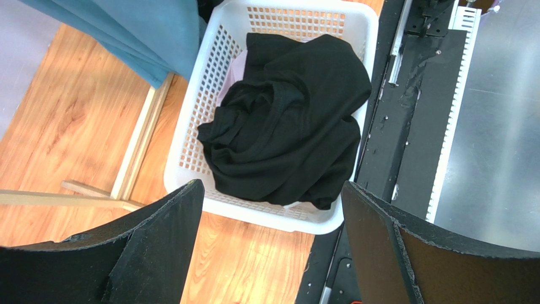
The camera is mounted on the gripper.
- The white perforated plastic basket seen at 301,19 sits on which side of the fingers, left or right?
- right
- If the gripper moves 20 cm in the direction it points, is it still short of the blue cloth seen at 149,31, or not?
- yes
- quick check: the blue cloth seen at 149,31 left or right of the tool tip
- left
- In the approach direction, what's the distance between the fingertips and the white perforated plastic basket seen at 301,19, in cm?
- ~38.4 cm
